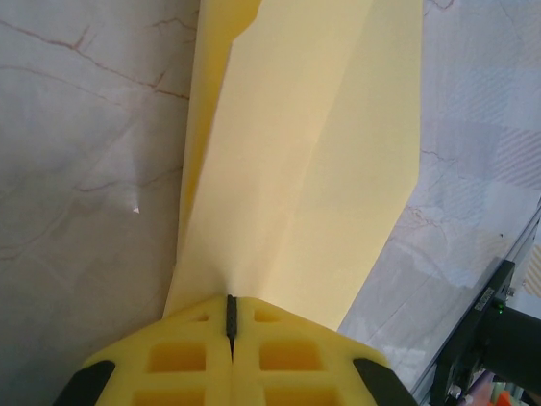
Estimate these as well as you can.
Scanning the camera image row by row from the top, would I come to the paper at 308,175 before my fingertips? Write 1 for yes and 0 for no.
1.

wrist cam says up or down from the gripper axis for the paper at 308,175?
Up.

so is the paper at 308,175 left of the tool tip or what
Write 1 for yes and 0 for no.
0

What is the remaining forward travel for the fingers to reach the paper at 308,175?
Something like 2.6 centimetres.

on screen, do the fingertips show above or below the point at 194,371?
The fingertips appear above the point at 194,371 in the 2D image.

